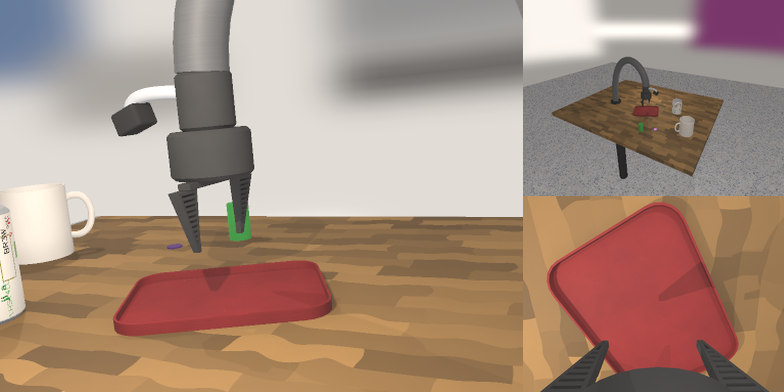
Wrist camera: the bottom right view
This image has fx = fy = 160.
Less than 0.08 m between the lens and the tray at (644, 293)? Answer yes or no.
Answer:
no
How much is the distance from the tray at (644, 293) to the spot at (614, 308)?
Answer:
approx. 0.039 m
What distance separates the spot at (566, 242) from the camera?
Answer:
approx. 0.161 m
